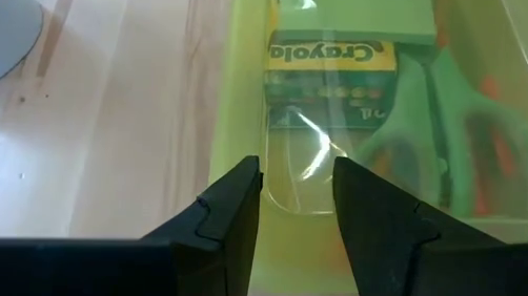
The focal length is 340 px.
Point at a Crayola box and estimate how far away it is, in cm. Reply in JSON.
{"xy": [330, 76], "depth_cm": 17.7}
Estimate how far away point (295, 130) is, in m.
0.167
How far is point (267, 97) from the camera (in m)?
0.175
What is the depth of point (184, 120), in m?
0.185
